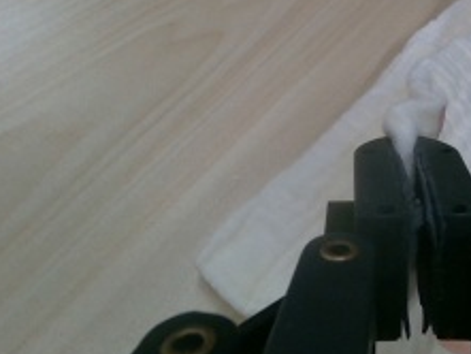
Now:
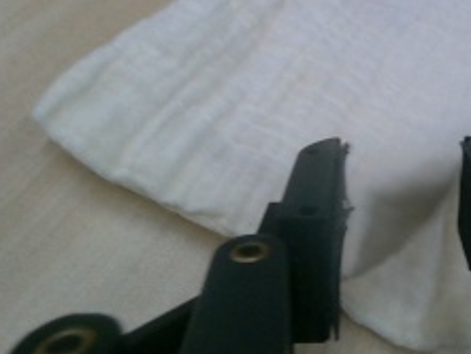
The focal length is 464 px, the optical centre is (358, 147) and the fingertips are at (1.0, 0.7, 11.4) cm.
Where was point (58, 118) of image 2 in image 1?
[211, 262]
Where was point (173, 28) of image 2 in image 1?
[305, 174]
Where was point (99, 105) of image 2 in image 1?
[241, 248]
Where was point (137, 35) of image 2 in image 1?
[276, 184]
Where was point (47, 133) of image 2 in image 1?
[203, 274]
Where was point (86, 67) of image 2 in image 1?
[237, 216]
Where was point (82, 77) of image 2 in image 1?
[232, 225]
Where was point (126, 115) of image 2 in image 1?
[261, 255]
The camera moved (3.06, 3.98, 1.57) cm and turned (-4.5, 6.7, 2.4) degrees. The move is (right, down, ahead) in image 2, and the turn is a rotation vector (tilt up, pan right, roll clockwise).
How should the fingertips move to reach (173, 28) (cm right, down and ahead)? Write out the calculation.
Same point in image 1: (305, 174)
Lens distortion: small
Without the rotation = (305, 174) rotated by (4.5, -6.7, -2.4) degrees = (250, 141)
Parallax in y = 141 - 28 = 113 px
Pixels from centre = 141 - 147 = -6 px
Depth = (focal length * move down - pixels from centre * move ahead) / parallax = (464 * 3.98 - (-6) * 1.57) / 113 = (1846.72 - (-9.42)) / 113 = 1856.14 / 113 = 16.4 cm
Right of the camera = (x - centre x) * depth / focal length = (173 - 358) * 16.4 / 464 = -6.5 cm
Down from the camera = (y - centre y) * depth / focal length = (28 - 147) * 16.4 / 464 = -4.2 cm
Offset = (right, down, depth) - fingertips = (-6.5, -4.2, 16.4) - (1.0, 0.7, 11.4) = (-7.5, -4.9, 5.0) cm
If I closed now, would that point be between the fingertips? no
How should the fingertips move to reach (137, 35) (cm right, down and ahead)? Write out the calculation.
Same point in image 1: (276, 184)
Lens distortion: small
Without the rotation = (276, 184) rotated by (4.5, -6.7, -2.4) degrees = (220, 153)
Parallax in y = 153 - 35 = 118 px
Pixels from centre = 153 - 147 = 6 px
Depth = (focal length * move down - pixels from centre * move ahead) / parallax = (464 * 3.98 - 6 * 1.57) / 118 = (1846.72 - 9.42) / 118 = 1837.3 / 118 = 15.6 cm
Right of the camera = (x - centre x) * depth / focal length = (137 - 358) * 15.6 / 464 = -7.4 cm
Down from the camera = (y - centre y) * depth / focal length = (35 - 147) * 15.6 / 464 = -3.8 cm
Offset = (right, down, depth) - fingertips = (-7.4, -3.8, 15.6) - (1.0, 0.7, 11.4) = (-8.4, -4.5, 4.2) cm
If I closed now, would that point be between the fingertips? no
